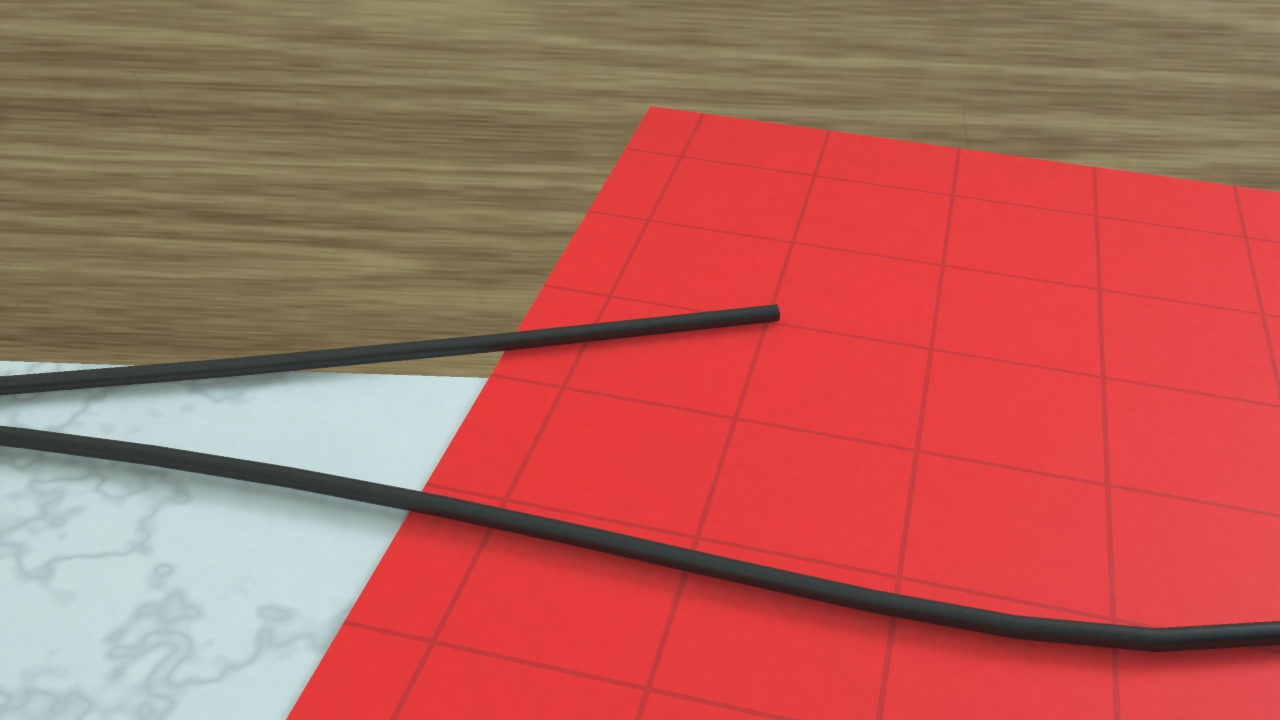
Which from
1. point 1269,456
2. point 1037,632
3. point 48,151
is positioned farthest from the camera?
point 48,151

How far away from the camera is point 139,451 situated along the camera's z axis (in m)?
0.21

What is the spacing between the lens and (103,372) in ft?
0.75

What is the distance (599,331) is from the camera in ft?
0.80

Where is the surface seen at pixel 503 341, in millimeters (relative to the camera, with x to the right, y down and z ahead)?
(-24, -3, 239)

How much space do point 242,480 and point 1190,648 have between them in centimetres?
14.2

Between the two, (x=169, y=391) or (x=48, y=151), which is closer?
(x=169, y=391)

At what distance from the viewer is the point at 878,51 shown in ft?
1.90

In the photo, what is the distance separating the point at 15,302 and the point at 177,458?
0.51 m

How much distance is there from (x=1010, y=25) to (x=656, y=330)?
1.268 feet

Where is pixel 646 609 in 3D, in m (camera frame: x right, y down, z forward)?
(0.001, 0.035, 0.191)

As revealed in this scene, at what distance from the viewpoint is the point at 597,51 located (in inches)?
22.93

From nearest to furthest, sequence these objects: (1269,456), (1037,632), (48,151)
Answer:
(1037,632) < (1269,456) < (48,151)

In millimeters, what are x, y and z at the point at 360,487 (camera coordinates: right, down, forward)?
(-43, 19, 206)

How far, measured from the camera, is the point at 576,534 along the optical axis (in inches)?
7.84

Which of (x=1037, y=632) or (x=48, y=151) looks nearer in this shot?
(x=1037, y=632)

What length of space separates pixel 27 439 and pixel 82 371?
18 millimetres

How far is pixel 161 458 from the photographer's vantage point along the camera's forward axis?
8.30 inches

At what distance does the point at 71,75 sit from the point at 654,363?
453 mm

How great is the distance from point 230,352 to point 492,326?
13.5 cm

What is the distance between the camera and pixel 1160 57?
57.9cm

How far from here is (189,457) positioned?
0.21 metres
